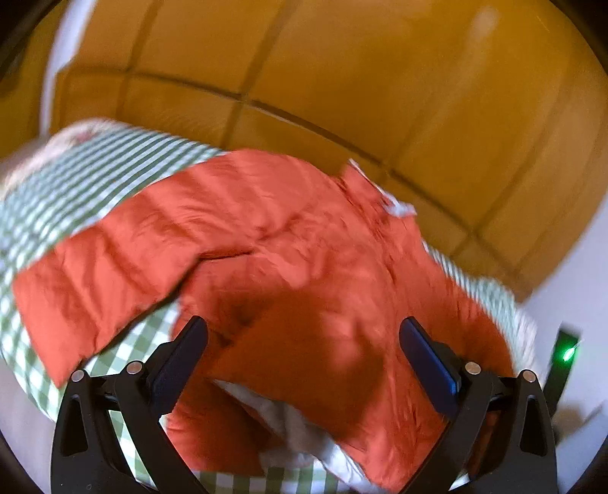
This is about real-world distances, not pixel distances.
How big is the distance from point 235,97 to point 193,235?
40.1cm

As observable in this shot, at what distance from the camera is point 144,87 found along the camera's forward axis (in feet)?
1.278

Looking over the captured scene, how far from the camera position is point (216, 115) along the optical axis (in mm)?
463

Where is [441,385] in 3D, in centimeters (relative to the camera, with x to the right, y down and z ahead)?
(4.9, 4.6, 6.3)

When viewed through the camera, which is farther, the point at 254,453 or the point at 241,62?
the point at 241,62

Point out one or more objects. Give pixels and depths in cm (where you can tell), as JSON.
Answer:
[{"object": "green light", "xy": [568, 353]}, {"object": "checked sheet", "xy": [68, 186]}, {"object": "collar", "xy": [372, 186], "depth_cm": 51.6}, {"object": "jacket", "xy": [304, 266], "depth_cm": 30.6}]

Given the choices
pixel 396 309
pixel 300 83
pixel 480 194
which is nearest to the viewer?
pixel 396 309

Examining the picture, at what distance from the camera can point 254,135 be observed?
1.646ft

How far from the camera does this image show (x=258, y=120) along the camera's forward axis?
0.479m

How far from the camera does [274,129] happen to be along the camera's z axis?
19.38 inches

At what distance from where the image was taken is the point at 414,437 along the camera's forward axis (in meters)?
0.183

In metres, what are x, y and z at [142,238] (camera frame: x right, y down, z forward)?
(-0.175, -0.020, 0.209)

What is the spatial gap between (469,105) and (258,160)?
551mm

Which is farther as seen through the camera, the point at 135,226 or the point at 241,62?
the point at 241,62

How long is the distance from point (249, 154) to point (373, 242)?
28.6cm

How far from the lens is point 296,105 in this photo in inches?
17.86

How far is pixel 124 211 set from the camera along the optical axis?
21.7 cm

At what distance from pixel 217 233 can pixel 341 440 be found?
0.242 m
